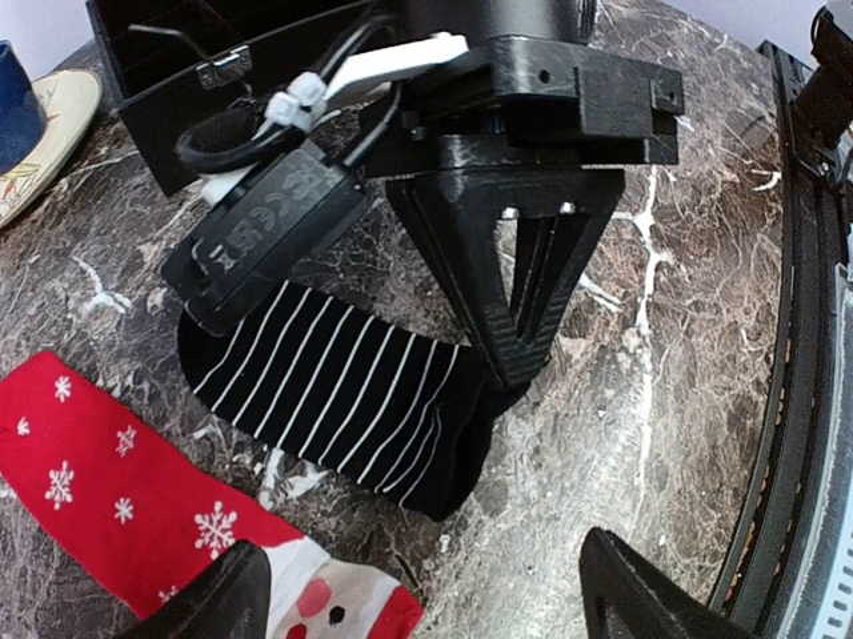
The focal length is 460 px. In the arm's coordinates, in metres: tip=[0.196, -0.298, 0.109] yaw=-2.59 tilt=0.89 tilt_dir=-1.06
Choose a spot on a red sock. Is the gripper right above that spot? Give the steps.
Red sock: at (104, 485)
Going straight down, the gripper lands at: (412, 549)
Error right in the image ≈ -0.146 m
Error up in the image ≈ 0.017 m
Image right, in the arm's axes = (cos(yaw), sin(yaw)) = (cos(-2.59), sin(-2.59)) = (-0.852, -0.524)
Image up, in the arm's axes = (-sin(yaw), cos(yaw)) = (0.524, -0.852)
Move = error right × image right + error up × image up = -0.146 × (-0.852, -0.524) + 0.017 × (0.524, -0.852) = (0.133, 0.062) m
Goal = tip + move = (0.196, -0.298) + (0.133, 0.062) = (0.329, -0.236) m
Distance to move = √(0.133² + 0.062²) = 0.147 m
Lined up (within 0.02 m)? 0.147 ≥ 0.02, so no
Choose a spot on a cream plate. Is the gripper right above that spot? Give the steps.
Cream plate: at (69, 93)
Going straight down, the gripper lands at: (412, 549)
Error right in the image ≈ -0.300 m
Error up in the image ≈ 0.320 m
Image right, in the arm's axes = (cos(yaw), sin(yaw)) = (cos(-2.59), sin(-2.59)) = (-0.852, -0.524)
Image up, in the arm's axes = (-sin(yaw), cos(yaw)) = (0.524, -0.852)
Move = error right × image right + error up × image up = -0.300 × (-0.852, -0.524) + 0.320 × (0.524, -0.852) = (0.423, -0.115) m
Goal = tip + move = (0.196, -0.298) + (0.423, -0.115) = (0.619, -0.413) m
Distance to move = √(0.423² + (-0.115)²) = 0.438 m
Lined up (within 0.02 m)? 0.438 ≥ 0.02, so no
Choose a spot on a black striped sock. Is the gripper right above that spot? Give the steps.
Black striped sock: at (377, 402)
Going straight down, the gripper lands at: (412, 549)
Error right in the image ≈ -0.015 m
Error up in the image ≈ 0.065 m
Image right, in the arm's axes = (cos(yaw), sin(yaw)) = (cos(-2.59), sin(-2.59)) = (-0.852, -0.524)
Image up, in the arm's axes = (-sin(yaw), cos(yaw)) = (0.524, -0.852)
Move = error right × image right + error up × image up = -0.015 × (-0.852, -0.524) + 0.065 × (0.524, -0.852) = (0.047, -0.048) m
Goal = tip + move = (0.196, -0.298) + (0.047, -0.048) = (0.243, -0.346) m
Distance to move = √(0.047² + (-0.048)²) = 0.067 m
Lined up (within 0.02 m)? 0.067 ≥ 0.02, so no
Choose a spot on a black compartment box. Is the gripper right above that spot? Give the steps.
Black compartment box: at (167, 92)
Going straight down, the gripper lands at: (412, 549)
Error right in the image ≈ -0.131 m
Error up in the image ≈ 0.206 m
Image right, in the arm's axes = (cos(yaw), sin(yaw)) = (cos(-2.59), sin(-2.59)) = (-0.852, -0.524)
Image up, in the arm's axes = (-sin(yaw), cos(yaw)) = (0.524, -0.852)
Move = error right × image right + error up × image up = -0.131 × (-0.852, -0.524) + 0.206 × (0.524, -0.852) = (0.220, -0.107) m
Goal = tip + move = (0.196, -0.298) + (0.220, -0.107) = (0.416, -0.405) m
Distance to move = √(0.220² + (-0.107)²) = 0.245 m
Lined up (within 0.02 m)? 0.245 ≥ 0.02, so no
